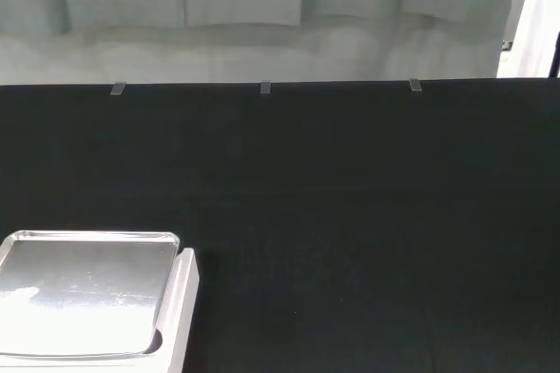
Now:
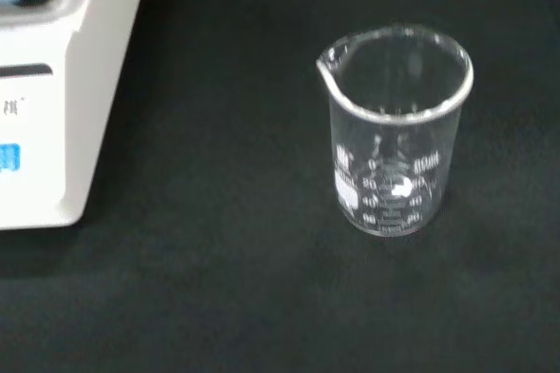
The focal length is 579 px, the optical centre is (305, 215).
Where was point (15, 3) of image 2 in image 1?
[140, 354]
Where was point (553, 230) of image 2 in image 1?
out of view
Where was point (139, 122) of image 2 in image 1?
out of view
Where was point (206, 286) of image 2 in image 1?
out of view
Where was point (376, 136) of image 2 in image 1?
out of view
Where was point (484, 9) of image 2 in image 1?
[391, 346]
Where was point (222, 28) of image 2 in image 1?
[240, 342]
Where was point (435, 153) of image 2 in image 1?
out of view
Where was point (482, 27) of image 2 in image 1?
[389, 360]
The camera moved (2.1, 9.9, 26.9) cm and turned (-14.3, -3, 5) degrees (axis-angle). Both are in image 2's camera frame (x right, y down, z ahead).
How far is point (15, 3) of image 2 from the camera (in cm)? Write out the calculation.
Same point in image 1: (140, 354)
Lens distortion: small
Corrected for the turn = (140, 354) rotated by (14.3, 3, -5) degrees = (183, 218)
Shift in y = 218 - 3 = 215 px
Pixels from centre = 218 - 215 = 3 px
Depth = (focal length * move down - pixels from centre * move ahead) / shift = (579 * 9.9 - 3 * 26.9) / 215 = (5732.1 - 80.7) / 215 = 5651.4 / 215 = 26.3 cm
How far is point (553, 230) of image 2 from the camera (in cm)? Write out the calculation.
Same point in image 1: out of view, so can't triangulate
Estimated depth ≈ 25.7 cm
